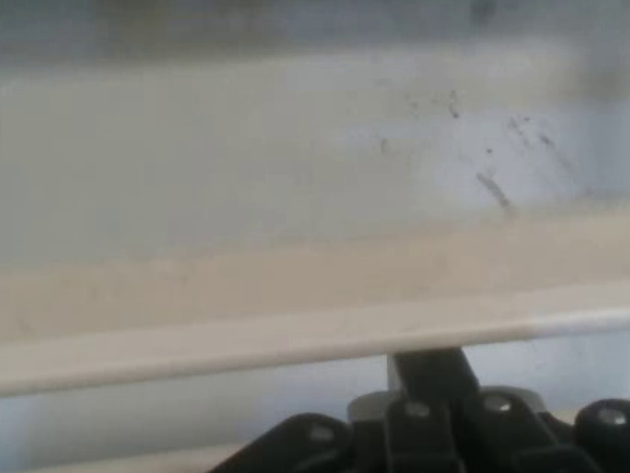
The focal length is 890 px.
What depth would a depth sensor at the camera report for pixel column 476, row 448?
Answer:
About 13.3 centimetres
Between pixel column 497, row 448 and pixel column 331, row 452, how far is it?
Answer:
About 2.3 centimetres
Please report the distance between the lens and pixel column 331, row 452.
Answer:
About 12.7 centimetres
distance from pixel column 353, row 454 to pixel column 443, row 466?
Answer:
About 2.0 centimetres
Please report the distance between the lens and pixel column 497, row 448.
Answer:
About 12.6 centimetres
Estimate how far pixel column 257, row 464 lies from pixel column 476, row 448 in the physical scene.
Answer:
About 3.3 centimetres
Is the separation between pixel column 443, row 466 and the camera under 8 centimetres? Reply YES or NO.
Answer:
NO
